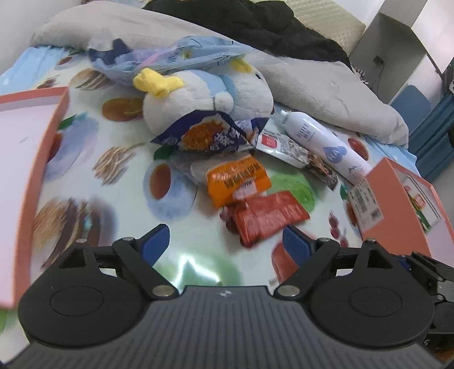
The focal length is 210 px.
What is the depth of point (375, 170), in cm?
31.6
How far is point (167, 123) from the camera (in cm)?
24.2
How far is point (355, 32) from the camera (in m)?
1.337
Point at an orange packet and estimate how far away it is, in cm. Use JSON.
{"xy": [234, 181], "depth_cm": 24.5}
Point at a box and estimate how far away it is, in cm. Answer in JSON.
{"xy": [397, 209], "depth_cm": 25.7}
